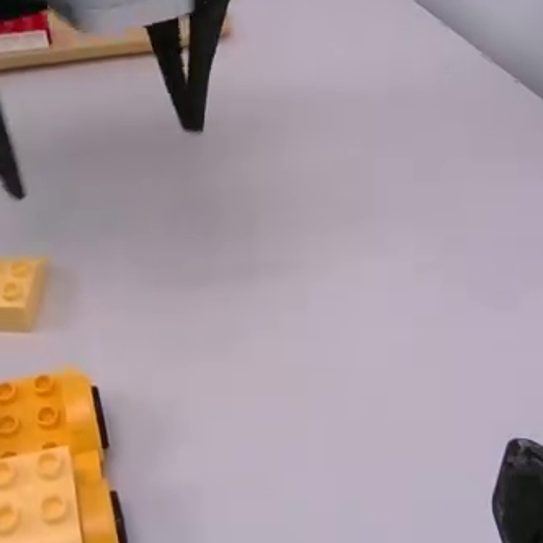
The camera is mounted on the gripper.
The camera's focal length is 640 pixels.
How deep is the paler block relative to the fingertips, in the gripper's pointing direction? 85 mm.
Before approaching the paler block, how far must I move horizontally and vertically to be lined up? 50 mm to the left, 99 mm down.
